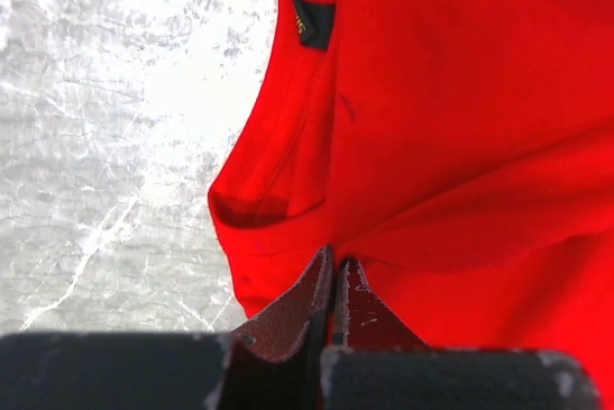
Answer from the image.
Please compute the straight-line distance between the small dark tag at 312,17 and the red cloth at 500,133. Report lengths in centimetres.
8.7 cm

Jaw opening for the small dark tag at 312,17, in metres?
0.014 m

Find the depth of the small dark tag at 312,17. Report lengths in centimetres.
16.5 cm

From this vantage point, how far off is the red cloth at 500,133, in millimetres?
180 mm

